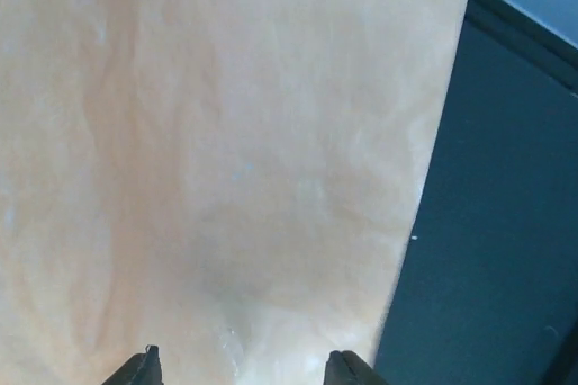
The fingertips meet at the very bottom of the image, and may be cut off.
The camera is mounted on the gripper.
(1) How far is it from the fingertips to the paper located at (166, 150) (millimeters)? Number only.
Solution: 144
